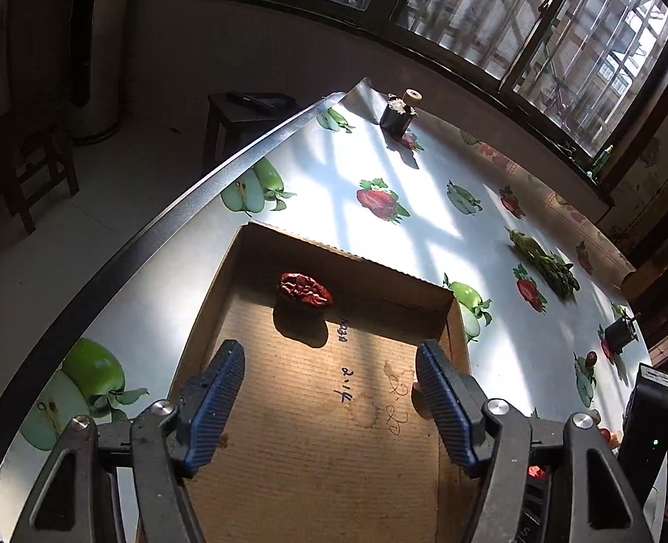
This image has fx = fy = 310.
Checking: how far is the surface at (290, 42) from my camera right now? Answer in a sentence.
Measured from the camera, the surface at (290, 42) is 105.7 cm away.
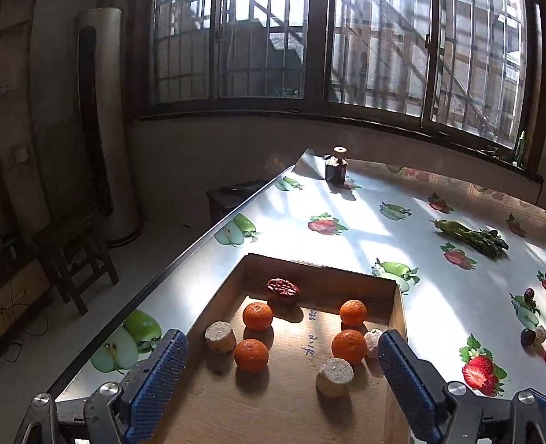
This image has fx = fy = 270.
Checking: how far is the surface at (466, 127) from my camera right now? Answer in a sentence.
Measured from the camera, the surface at (466, 127) is 114.7 cm away.
